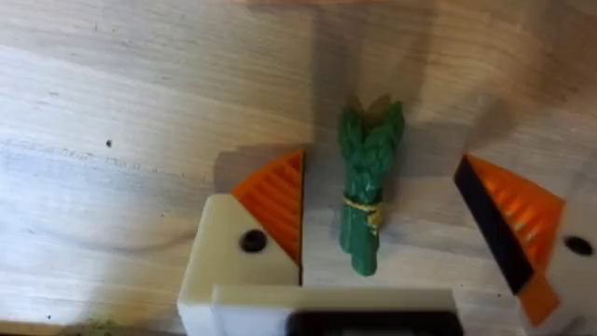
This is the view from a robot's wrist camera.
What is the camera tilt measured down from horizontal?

approximately 63 deg

